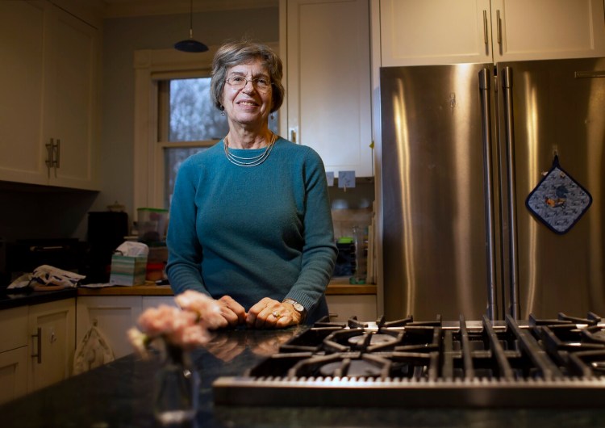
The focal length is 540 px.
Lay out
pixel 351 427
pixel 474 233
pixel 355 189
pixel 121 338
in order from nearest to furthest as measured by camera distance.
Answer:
pixel 351 427, pixel 474 233, pixel 121 338, pixel 355 189

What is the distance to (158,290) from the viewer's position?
2.57 metres

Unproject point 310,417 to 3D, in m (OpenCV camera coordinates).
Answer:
(0.01, 0.20, 0.55)

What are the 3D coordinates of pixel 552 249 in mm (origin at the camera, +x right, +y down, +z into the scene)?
(973, 140, 2123)

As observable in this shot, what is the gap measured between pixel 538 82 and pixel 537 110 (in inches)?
4.3

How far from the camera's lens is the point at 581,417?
20.9 inches

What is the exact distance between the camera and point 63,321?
2549 mm

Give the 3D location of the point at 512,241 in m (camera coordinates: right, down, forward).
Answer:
(0.82, 0.10, 2.12)

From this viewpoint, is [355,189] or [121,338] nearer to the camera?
[121,338]

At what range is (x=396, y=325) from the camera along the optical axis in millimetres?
1049

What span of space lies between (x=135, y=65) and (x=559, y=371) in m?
3.25

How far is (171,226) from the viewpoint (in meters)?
1.44

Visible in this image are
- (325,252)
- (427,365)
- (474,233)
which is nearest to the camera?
(427,365)

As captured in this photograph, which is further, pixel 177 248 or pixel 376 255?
pixel 376 255

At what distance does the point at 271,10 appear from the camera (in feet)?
10.8

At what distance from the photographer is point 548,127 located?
7.06 feet

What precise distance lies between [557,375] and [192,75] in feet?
10.2

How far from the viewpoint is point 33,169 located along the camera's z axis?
109 inches

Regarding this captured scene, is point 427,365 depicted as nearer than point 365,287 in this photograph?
Yes

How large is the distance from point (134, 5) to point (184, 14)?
0.31m

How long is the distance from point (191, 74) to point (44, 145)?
3.22ft

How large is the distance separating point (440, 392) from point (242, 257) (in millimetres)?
879

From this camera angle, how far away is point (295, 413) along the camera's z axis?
0.56 meters
